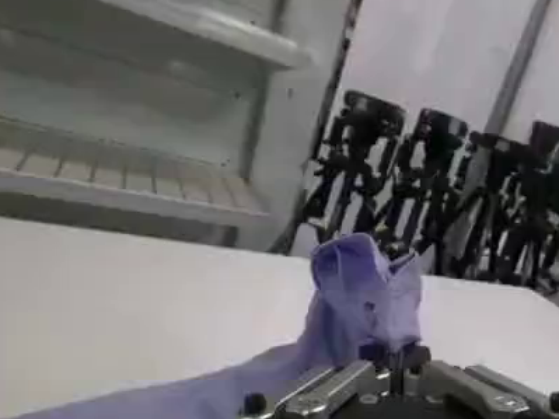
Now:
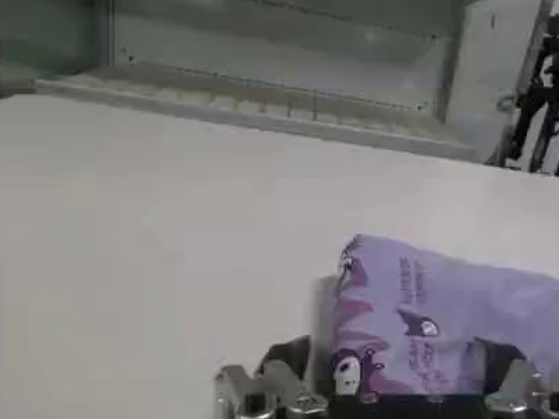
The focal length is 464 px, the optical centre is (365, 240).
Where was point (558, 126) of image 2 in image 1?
[352, 195]
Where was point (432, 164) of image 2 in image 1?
[198, 256]
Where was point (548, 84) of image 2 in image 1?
[345, 153]
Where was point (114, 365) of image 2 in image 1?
out of view
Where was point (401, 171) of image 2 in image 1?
[157, 270]
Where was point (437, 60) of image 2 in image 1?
[242, 120]
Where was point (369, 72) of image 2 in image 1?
[167, 124]
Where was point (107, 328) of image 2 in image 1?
out of view
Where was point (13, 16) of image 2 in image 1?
out of view
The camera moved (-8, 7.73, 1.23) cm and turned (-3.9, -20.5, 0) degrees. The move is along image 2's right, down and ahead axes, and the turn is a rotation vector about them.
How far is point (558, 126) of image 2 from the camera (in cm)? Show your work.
Same point in image 1: (352, 195)
Lens distortion: small
Without the rotation = (352, 195) rotated by (3.9, 20.5, 0) degrees = (525, 159)
Parallax in x = 525 - 558 = -33 px
Pixels from centre = 525 - 365 = 160 px
Depth = (focal length * move right - pixels from centre * move ahead) / parallax = (464 * (-8) - 160 * 1.23) / (-33) = (-3712 - 196.8) / (-33) = -3908.8 / (-33) = 118.4 cm
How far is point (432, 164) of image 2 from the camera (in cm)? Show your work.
Same point in image 1: (198, 256)
Lens distortion: small
Without the rotation = (198, 256) rotated by (3.9, 20.5, 0) degrees = (371, 224)
Parallax in x = 371 - 432 = -61 px
Pixels from centre = 371 - 365 = 6 px
Depth = (focal length * move right - pixels from centre * move ahead) / parallax = (464 * (-8) - 6 * 1.23) / (-61) = (-3712 - 7.38) / (-61) = -3719.38 / (-61) = 61.0 cm
